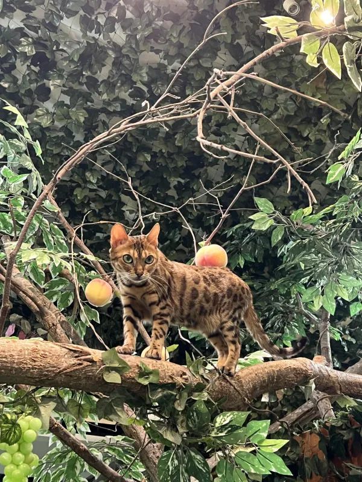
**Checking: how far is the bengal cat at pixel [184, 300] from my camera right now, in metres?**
Looking through the camera, the bengal cat at pixel [184, 300] is about 1.373 metres away.

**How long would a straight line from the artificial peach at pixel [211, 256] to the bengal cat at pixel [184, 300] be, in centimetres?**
distance from the artificial peach at pixel [211, 256] to the bengal cat at pixel [184, 300] is roughly 17.6 centimetres

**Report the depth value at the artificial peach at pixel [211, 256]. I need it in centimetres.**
The artificial peach at pixel [211, 256] has a depth from the camera of 151.3 centimetres.

